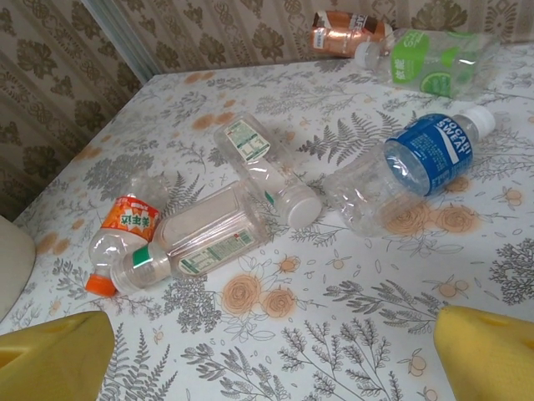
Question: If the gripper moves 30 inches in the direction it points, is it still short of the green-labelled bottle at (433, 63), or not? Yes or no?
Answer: no

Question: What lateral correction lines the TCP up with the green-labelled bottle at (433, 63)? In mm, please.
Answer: 179 millimeters right

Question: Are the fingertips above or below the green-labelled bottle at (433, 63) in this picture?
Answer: below

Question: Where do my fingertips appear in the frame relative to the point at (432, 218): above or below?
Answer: below

